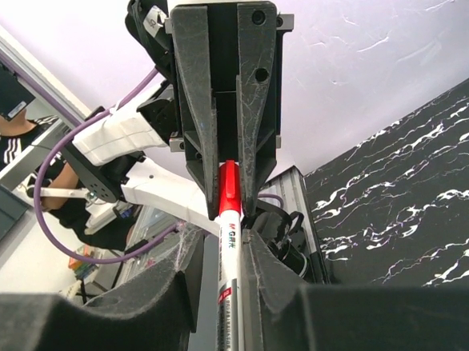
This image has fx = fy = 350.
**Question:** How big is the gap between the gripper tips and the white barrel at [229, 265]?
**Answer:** 13 millimeters

